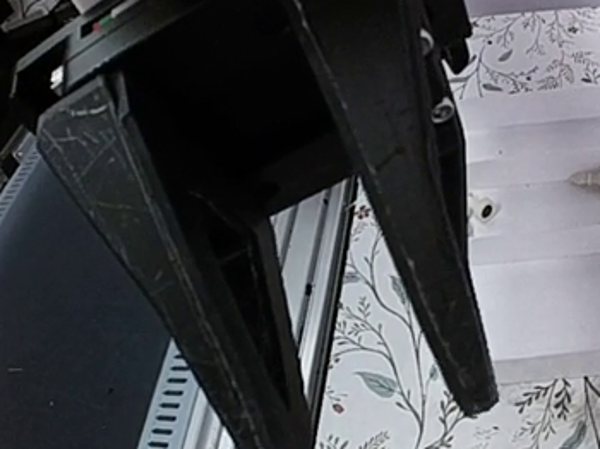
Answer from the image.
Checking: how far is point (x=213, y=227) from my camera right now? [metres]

The depth is 0.124 m.

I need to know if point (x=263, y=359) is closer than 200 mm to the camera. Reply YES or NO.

YES

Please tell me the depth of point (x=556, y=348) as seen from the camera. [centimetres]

It's 36.0 cm away.

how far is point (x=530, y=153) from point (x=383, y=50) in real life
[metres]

Roughly 0.439 m in a straight line.

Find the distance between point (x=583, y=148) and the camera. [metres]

0.428 m from the camera.

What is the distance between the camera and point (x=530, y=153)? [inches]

Estimated at 19.1 in.

